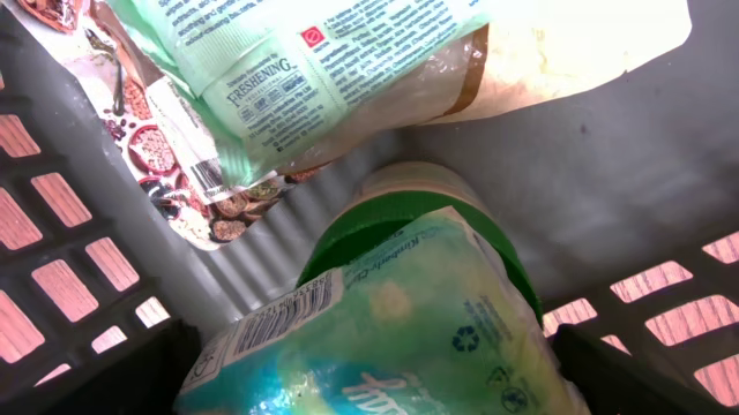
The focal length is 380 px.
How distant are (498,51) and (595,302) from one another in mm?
109

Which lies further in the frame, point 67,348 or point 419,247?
point 67,348

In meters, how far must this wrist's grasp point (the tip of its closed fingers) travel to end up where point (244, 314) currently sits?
0.128

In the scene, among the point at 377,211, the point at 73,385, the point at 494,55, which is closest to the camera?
the point at 73,385

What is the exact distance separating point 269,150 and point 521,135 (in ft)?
0.354

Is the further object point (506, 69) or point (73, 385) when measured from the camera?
point (506, 69)

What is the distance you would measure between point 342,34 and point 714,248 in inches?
6.38

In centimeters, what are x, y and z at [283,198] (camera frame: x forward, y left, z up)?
(18.3, 4.3, 0.5)

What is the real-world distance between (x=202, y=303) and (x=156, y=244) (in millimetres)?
38

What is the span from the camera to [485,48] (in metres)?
0.132

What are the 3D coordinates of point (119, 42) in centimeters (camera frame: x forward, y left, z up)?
(13.4, 9.1, 6.0)

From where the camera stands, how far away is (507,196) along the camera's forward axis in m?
0.170

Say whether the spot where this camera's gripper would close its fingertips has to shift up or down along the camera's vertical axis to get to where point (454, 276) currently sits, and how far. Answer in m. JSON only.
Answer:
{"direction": "up", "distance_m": 0.021}

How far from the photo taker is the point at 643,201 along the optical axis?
0.532ft

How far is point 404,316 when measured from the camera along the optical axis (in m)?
0.069

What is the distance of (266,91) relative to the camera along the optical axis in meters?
0.107

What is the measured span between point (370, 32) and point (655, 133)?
129mm

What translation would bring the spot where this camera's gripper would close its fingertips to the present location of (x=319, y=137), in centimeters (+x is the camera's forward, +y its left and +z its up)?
(2.6, 1.6, 5.6)

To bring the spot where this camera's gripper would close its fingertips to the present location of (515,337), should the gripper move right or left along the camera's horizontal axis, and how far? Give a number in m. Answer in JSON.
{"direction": "right", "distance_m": 0.028}

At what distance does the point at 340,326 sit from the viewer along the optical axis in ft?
0.234

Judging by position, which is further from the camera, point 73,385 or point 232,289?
point 232,289

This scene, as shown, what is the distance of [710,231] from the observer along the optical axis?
0.155 meters

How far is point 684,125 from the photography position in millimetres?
153

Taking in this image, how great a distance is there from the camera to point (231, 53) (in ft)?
0.343

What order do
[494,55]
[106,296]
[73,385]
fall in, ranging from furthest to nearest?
[106,296], [494,55], [73,385]

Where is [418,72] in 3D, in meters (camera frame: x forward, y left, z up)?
(0.128, -0.016, 0.046)

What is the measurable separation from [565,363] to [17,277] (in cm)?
18.4
